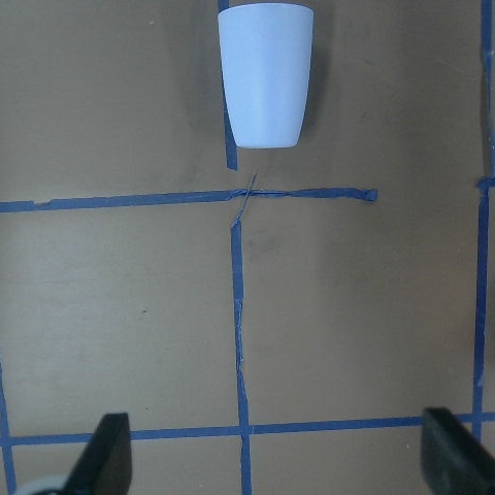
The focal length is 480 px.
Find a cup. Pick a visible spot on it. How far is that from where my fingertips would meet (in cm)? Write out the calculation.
Where the fingertips would meet: at (272, 421), depth: about 16.0 cm
Cup: at (266, 71), depth: about 38.2 cm
Forward = object depth - fingertip depth = 38.2 - 16.0 = 22.2 cm
Right of the fingertips: about 1.2 cm
Down from the fingertips: about -19.9 cm
Total distance = sqrt(forward^2 + right^2 + down^2) = sqrt(22.2^2 + 1.2^2 + (-19.9)^2) = 29.8 cm
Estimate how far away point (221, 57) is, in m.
0.402
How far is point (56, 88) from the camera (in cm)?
43.8
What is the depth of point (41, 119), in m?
0.442
